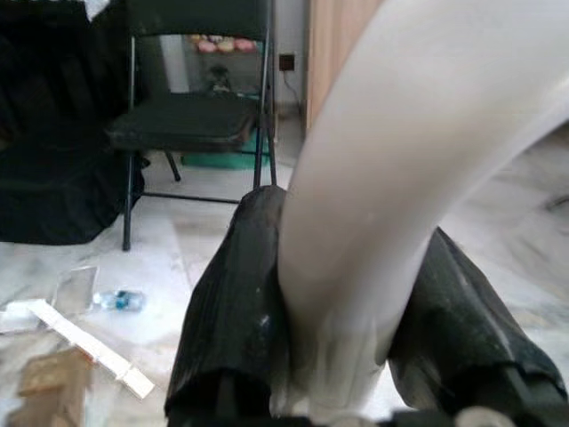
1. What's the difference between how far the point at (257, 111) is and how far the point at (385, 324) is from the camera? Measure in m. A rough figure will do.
0.94 m.
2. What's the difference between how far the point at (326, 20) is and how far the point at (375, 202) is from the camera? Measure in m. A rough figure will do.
1.13 m.
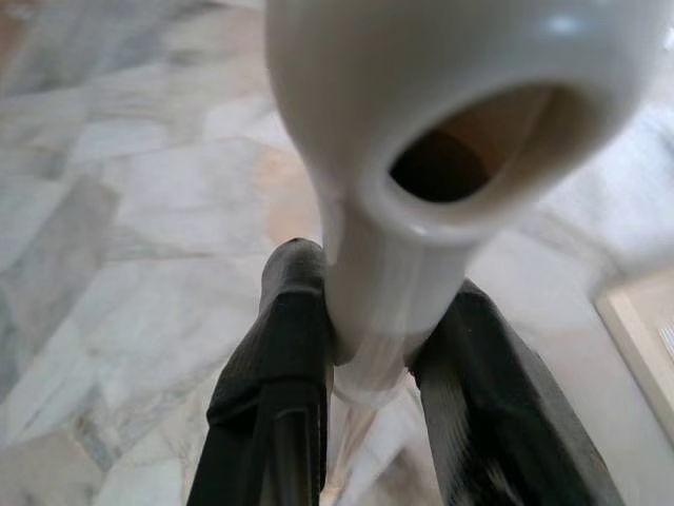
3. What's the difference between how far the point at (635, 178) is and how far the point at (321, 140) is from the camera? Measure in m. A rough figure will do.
0.64 m.
